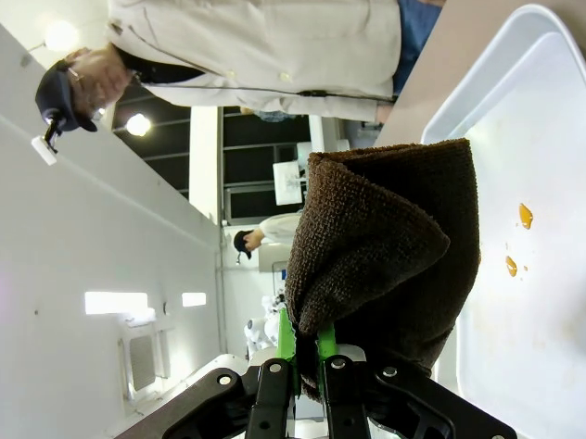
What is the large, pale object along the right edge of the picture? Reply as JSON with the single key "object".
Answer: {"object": "white tray"}
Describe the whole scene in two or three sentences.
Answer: A black gripper with green tips holds a dark brown cloth beside a white tray with a few small orange-brown spots on it. The view is turned sideways, and a person in a dark cap and a light jacket stands nearby. Behind them is a bright room with white walls and lights, where another person in a dark cap can be seen.
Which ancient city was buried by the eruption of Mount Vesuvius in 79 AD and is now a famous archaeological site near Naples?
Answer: The city was Pompeii.
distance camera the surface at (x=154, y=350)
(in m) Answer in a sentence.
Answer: Its depth is about 2.95 m.
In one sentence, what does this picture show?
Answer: A robotic-style gripper is holding a brown cloth next to a stained white tray, with people in a bright indoor room behind it.
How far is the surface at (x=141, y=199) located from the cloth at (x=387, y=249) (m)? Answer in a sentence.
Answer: It comes to 3.41 m.
